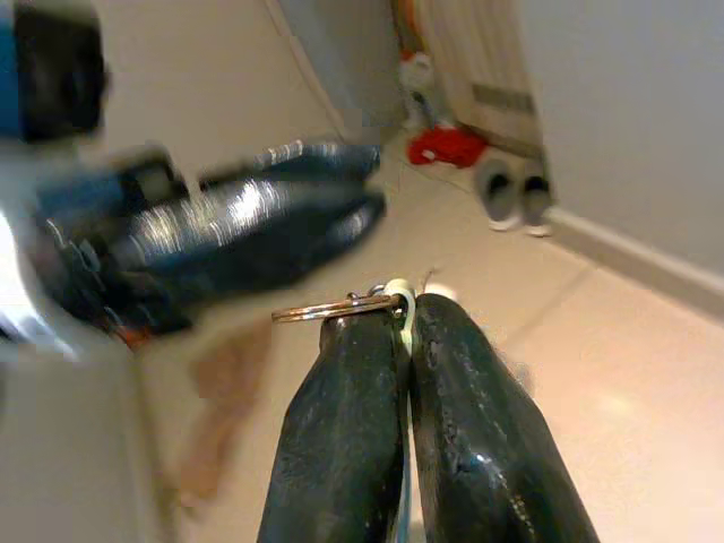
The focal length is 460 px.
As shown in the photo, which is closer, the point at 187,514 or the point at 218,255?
the point at 218,255

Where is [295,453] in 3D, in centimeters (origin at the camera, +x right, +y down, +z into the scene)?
(-0.8, 2.5, 6.0)

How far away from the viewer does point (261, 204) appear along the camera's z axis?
10.6 cm

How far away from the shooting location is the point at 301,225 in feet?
0.347

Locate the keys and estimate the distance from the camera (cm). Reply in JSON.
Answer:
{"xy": [389, 303], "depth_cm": 8.8}

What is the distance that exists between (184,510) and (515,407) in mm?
1117

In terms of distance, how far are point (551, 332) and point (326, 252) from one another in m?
0.852

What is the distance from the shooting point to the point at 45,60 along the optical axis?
120 mm

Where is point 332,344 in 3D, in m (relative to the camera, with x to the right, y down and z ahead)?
(-0.005, 0.013, 0.076)

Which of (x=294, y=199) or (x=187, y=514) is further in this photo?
(x=187, y=514)

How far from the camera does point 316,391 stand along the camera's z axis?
67 mm

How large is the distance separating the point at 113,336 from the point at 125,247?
1.25 inches

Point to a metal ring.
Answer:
(329, 308)

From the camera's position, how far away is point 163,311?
0.125 m

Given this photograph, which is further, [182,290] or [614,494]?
[614,494]

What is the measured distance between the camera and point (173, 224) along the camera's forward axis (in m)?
0.118

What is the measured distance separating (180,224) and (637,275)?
921 millimetres

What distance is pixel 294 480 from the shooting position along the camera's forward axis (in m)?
0.057

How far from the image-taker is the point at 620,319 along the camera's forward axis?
0.833m
